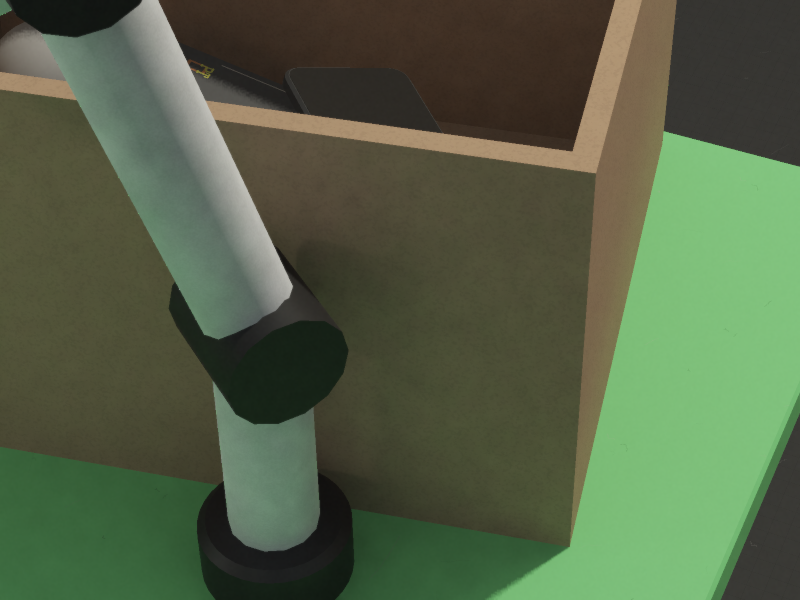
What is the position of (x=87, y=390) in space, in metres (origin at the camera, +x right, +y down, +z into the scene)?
(-0.143, 0.041, 0.900)

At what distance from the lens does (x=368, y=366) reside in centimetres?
84.4

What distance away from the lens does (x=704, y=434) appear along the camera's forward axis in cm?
94.3

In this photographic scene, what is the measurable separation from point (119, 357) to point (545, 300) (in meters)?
0.20

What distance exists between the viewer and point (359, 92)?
99.4 cm

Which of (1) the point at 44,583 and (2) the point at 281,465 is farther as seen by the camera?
(1) the point at 44,583

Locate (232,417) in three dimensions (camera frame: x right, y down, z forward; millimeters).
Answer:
(-68, 48, 796)

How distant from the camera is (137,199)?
70.2 centimetres

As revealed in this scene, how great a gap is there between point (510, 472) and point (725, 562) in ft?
0.36

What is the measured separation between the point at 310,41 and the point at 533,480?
0.34 meters

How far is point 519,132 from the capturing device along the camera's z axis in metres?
1.11

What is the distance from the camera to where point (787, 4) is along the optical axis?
2838mm

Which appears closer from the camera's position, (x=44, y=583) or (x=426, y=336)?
(x=426, y=336)

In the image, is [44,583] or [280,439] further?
[44,583]

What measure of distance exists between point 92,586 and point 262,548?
0.09 metres

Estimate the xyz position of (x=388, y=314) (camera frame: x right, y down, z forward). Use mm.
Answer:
(-5, 6, 820)

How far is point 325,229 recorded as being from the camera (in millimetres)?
796

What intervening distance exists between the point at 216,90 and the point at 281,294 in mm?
319

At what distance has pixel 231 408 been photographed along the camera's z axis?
79.3cm

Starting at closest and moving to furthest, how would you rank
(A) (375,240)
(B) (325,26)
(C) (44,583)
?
(A) (375,240) → (C) (44,583) → (B) (325,26)

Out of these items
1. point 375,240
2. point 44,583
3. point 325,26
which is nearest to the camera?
point 375,240

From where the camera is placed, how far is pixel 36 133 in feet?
2.62
